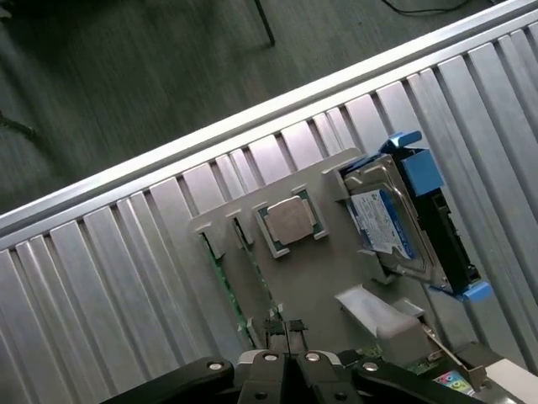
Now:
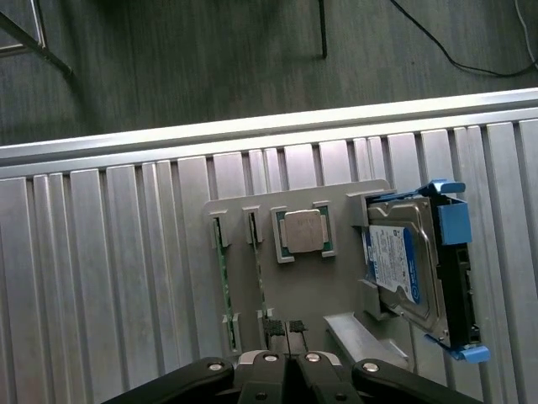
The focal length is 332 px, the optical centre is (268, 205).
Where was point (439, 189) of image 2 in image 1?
[397, 144]
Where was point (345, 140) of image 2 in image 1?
[305, 120]
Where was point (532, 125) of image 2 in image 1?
[481, 52]
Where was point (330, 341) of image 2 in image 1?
[345, 318]
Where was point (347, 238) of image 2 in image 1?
[334, 214]
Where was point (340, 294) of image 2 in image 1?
[344, 269]
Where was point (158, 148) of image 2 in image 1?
[128, 182]
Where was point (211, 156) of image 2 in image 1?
[180, 174]
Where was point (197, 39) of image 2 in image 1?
[144, 63]
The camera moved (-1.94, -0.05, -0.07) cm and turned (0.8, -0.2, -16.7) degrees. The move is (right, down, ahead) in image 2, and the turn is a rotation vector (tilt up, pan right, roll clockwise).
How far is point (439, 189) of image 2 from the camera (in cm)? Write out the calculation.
Match in image 1: (397, 144)
Lens distortion: small
With the camera's turn undone = (397, 144) rotated by (-0.8, 0.2, 16.7) degrees = (410, 188)
Disparity in x = 410 - 439 = -29 px
Pixels from centre = 410 - 268 = 142 px
Depth = (focal length * move right - pixels from centre * move ahead) / disparity = (332 * (-1.94) - 142 * (-0.07)) / (-29) = (-644.08 - (-9.94)) / (-29) = -634.14 / (-29) = 21.9 cm
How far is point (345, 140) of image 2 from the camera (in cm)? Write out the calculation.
Match in image 1: (305, 120)
Lens distortion: small
With the camera's turn undone = (305, 120) rotated by (-0.8, 0.2, 16.7) degrees = (328, 139)
Disparity in x = 328 - 345 = -17 px
Pixels from centre = 328 - 268 = 60 px
Depth = (focal length * move right - pixels from centre * move ahead) / disparity = (332 * (-1.94) - 60 * (-0.07)) / (-17) = (-644.08 - (-4.2)) / (-17) = -639.88 / (-17) = 37.6 cm
